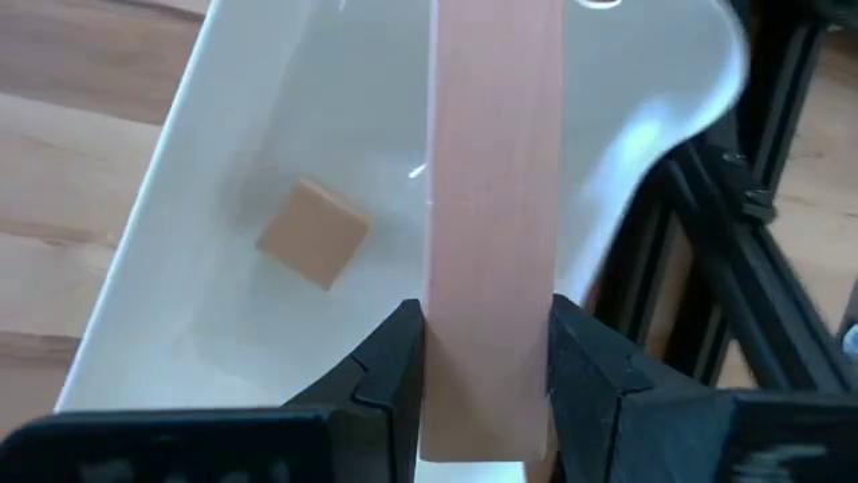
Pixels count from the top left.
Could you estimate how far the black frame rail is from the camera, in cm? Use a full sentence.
The black frame rail is at a depth of 15.8 cm.
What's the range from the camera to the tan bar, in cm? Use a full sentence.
The distance between the camera and the tan bar comes out to 9.9 cm.
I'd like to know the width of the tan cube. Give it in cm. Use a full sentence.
The estimated width of the tan cube is 3.1 cm.
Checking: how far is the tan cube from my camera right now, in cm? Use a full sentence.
From the viewpoint of this photo, the tan cube is 16.4 cm away.
